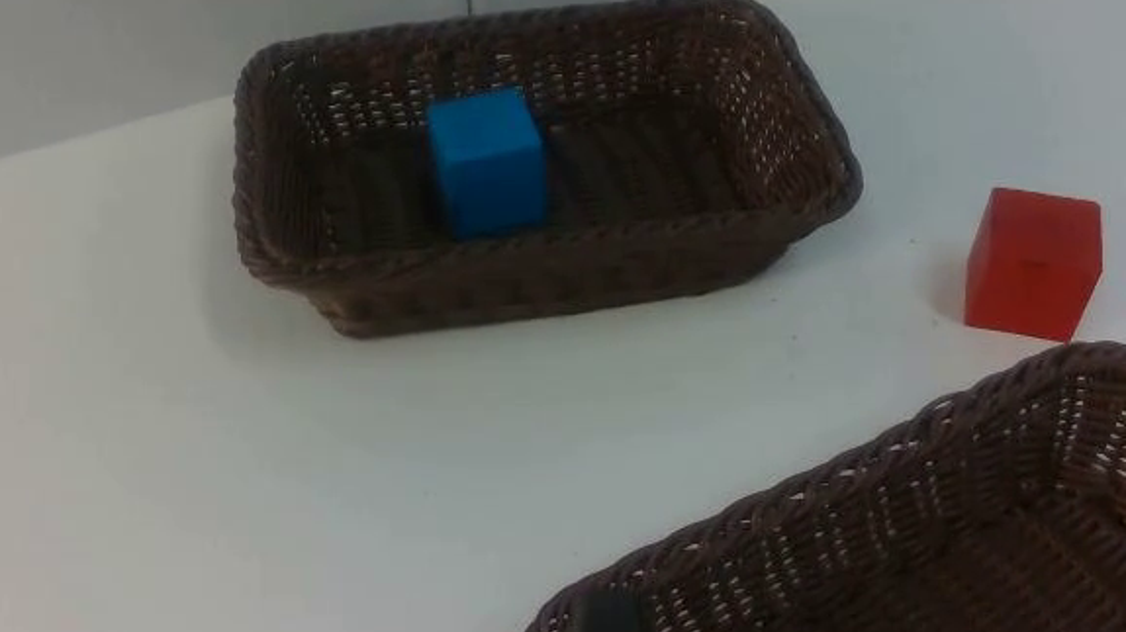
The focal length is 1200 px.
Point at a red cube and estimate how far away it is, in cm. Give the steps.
Location: (1032, 276)
Edges: (1023, 333), (1047, 194)
Size in the image = sqrt((1047 - 1023)^2 + (333 - 194)^2) = 141 px
Actual size: about 6.7 cm
Depth = focal length * actual size / size in the image = 1200 * 6.7 / 141 = 57.0 cm
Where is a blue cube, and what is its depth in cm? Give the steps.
Location: (484, 135)
Edges: (438, 173), (542, 155)
Size in the image = sqrt((542 - 438)^2 + (173 - 155)^2) = 106 px
Actual size: about 5.2 cm
Depth = focal length * actual size / size in the image = 1200 * 5.2 / 106 = 58.9 cm
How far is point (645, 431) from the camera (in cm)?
55.2
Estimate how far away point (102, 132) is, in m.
0.723
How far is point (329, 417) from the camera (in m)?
0.565
